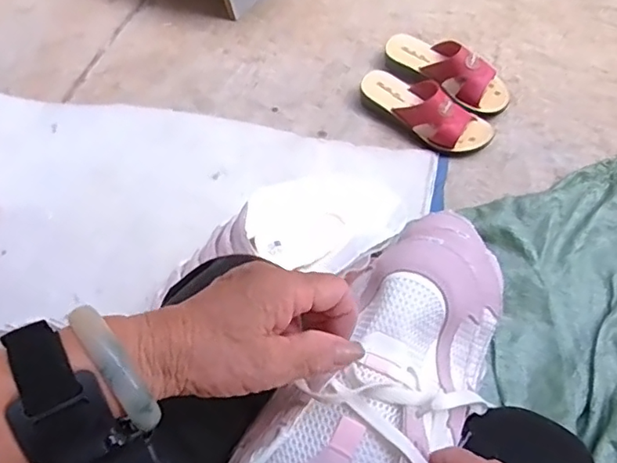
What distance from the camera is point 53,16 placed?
3.578 feet

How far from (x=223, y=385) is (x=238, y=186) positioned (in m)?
0.663

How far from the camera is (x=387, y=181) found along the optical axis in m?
0.890

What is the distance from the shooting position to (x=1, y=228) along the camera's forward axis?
0.871 meters

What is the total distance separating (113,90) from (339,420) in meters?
0.855

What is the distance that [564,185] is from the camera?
2.872ft

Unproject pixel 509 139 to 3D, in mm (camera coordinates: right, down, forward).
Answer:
(339, -155, 931)

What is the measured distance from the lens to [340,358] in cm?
29.1

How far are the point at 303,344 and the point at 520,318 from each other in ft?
1.918

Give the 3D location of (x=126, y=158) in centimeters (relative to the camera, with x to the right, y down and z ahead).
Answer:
(-30.8, -12.4, 93.3)

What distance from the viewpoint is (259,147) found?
922 millimetres

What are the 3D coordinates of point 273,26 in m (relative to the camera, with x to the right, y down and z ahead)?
(-0.067, -0.395, 1.062)

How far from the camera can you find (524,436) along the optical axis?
0.390m

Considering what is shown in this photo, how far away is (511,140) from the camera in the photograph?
930 mm

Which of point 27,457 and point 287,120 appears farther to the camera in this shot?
point 287,120

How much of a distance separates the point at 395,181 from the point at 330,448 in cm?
61.7

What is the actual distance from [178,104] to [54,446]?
811 mm

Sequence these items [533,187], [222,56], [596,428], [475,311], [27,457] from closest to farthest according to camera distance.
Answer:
1. [27,457]
2. [475,311]
3. [596,428]
4. [533,187]
5. [222,56]

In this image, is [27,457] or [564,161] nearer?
[27,457]

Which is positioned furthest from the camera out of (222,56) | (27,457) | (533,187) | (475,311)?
(222,56)

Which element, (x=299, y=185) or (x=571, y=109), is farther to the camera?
(x=571, y=109)

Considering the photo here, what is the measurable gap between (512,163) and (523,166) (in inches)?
0.72

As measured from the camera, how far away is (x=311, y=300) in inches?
11.36
